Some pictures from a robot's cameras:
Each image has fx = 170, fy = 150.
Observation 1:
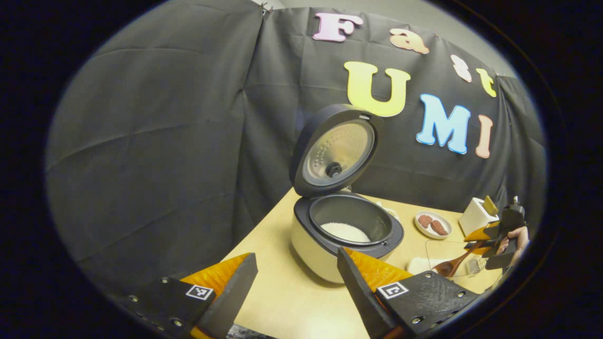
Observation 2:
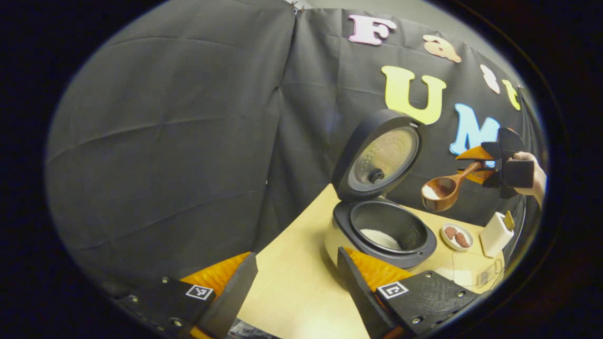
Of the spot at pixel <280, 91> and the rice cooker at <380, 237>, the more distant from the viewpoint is the spot at pixel <280, 91>.
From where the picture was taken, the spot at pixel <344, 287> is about 0.299m away.
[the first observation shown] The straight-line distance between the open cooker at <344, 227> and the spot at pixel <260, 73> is 0.970m.
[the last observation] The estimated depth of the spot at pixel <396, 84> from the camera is 0.651m.
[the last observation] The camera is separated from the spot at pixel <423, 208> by 0.753m.
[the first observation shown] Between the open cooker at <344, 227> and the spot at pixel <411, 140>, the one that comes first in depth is the open cooker at <344, 227>.
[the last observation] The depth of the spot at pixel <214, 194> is 0.675m.
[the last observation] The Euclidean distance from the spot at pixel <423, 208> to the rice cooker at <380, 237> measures 0.569m.
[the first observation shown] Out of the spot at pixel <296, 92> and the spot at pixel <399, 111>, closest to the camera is the spot at pixel <399, 111>.
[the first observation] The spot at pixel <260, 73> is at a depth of 0.808m.
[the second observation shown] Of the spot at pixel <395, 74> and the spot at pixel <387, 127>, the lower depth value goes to the spot at pixel <387, 127>.
